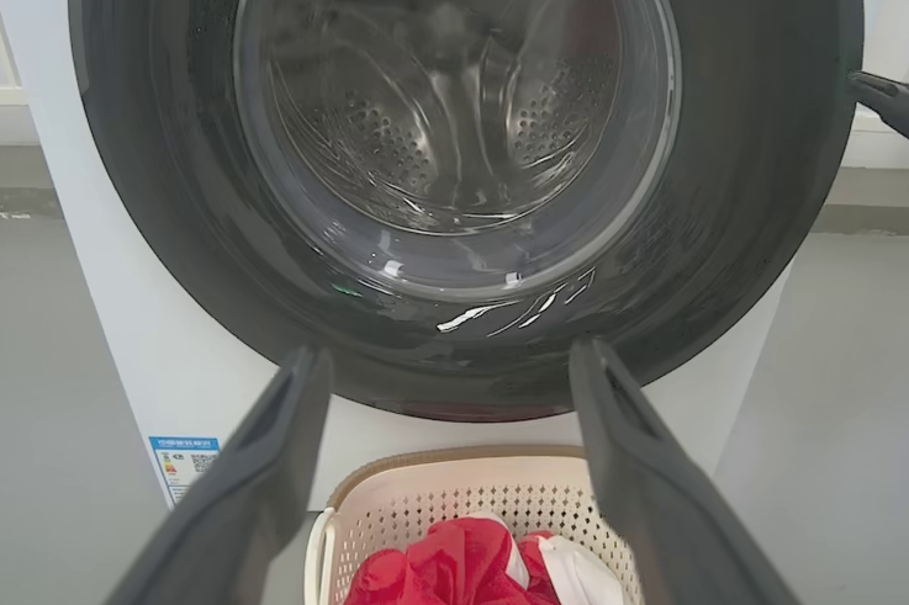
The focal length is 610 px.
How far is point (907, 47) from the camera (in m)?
1.321
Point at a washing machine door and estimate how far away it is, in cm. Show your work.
Location: (755, 134)
Opposite edges: (88, 123), (850, 123)
Apparent size = 850 - 88 = 762 px
Physical size ≈ 47.1 cm
Depth = focal length × physical size / apparent size = 610 × 47.1 / 762 = 37.7 cm
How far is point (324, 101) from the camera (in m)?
0.463
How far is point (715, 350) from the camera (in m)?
0.543
